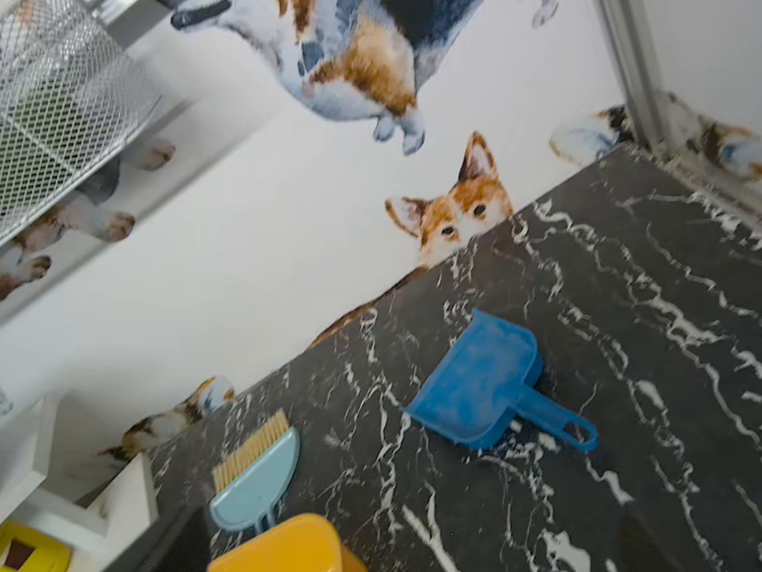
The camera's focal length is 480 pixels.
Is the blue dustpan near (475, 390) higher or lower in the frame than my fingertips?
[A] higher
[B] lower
[A] higher
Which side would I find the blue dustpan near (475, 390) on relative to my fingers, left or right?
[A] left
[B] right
[B] right
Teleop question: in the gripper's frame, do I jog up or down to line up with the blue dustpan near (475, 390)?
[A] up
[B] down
[B] down
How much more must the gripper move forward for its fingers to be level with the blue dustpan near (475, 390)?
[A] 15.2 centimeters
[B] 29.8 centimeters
[B] 29.8 centimeters
